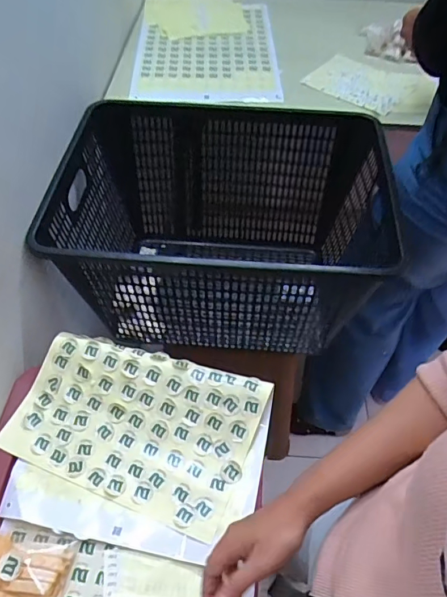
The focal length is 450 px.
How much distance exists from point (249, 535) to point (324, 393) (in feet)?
2.964

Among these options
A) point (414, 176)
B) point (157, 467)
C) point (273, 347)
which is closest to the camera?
point (157, 467)

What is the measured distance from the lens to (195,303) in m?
0.738

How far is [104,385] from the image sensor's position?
0.637 m

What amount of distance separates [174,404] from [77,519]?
7.45 inches

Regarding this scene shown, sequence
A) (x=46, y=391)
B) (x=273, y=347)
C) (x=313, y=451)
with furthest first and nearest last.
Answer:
(x=313, y=451) > (x=273, y=347) > (x=46, y=391)

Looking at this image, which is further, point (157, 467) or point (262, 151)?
point (262, 151)

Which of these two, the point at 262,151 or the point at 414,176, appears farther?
the point at 262,151

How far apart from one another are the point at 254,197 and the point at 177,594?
83.2cm

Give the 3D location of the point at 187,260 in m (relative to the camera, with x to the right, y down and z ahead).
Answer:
(-0.051, -0.052, 0.640)

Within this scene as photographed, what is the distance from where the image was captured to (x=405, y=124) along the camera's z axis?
3.163 ft

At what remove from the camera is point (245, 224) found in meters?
1.122

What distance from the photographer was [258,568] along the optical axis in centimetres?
35.7

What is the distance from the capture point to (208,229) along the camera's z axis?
113.4 cm

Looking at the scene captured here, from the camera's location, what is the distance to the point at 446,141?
73.4 cm

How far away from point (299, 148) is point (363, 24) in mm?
650

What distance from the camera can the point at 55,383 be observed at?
647mm

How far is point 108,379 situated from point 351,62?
943 millimetres

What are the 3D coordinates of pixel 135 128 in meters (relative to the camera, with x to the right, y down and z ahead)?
(-0.184, -0.350, 0.967)

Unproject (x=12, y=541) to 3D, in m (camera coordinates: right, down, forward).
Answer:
(-0.256, 0.295, 0.518)

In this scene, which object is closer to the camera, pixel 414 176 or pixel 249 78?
pixel 414 176

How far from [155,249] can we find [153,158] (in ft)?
0.669

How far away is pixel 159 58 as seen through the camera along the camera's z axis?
1.117m
